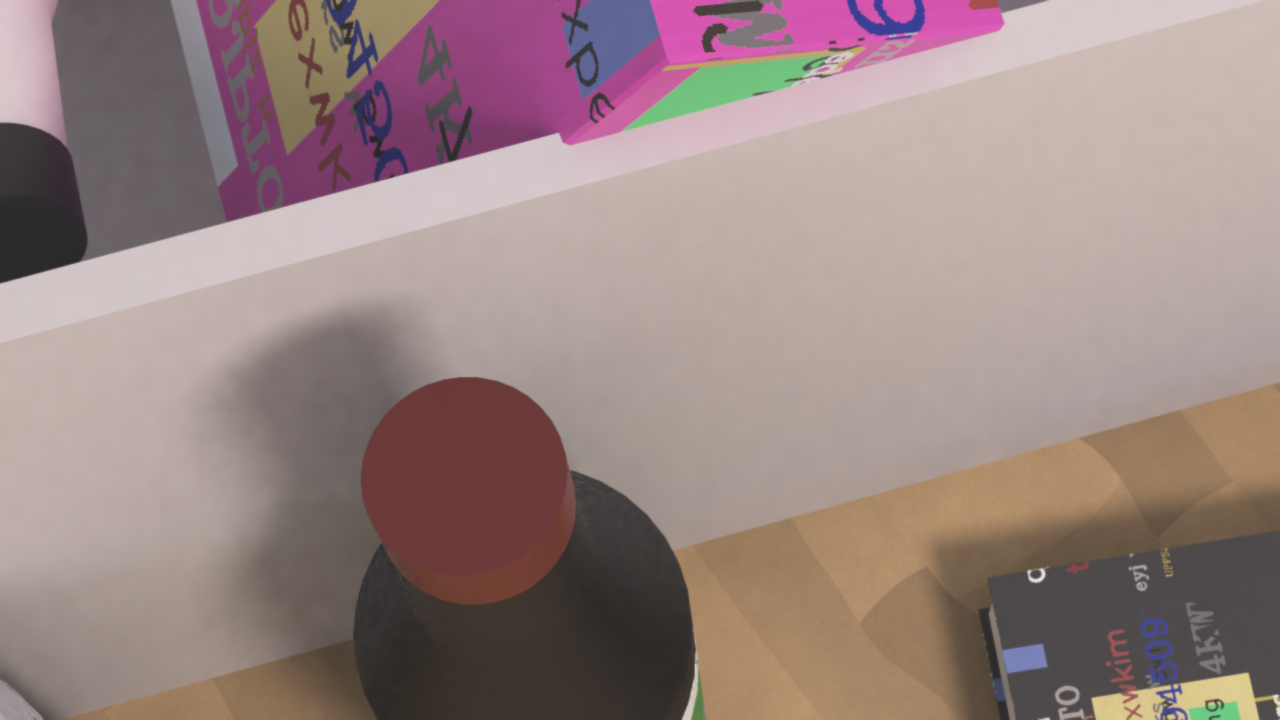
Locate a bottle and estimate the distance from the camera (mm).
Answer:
(512,574), 396 mm

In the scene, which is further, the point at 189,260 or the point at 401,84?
the point at 401,84

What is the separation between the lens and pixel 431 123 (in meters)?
0.461

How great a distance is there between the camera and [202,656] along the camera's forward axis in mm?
606

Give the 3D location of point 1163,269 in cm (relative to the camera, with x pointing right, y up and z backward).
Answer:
(10.2, 1.8, -53.5)

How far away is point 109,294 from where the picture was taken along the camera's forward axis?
419mm

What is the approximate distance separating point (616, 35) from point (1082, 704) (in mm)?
236

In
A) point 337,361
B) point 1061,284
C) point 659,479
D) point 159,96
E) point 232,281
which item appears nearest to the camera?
point 232,281

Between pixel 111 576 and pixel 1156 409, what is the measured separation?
0.242m

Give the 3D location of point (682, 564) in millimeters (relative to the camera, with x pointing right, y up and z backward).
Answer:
(10, -47, -628)

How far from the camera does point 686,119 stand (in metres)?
0.424

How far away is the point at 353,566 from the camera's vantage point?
1.883ft

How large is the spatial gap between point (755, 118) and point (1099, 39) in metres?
0.055

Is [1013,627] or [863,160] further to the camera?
[1013,627]

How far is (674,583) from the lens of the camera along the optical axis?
47.8 centimetres

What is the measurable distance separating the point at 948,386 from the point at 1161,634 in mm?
74

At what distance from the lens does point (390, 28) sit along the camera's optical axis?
46.9 cm

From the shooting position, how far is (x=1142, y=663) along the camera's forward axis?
0.585 metres
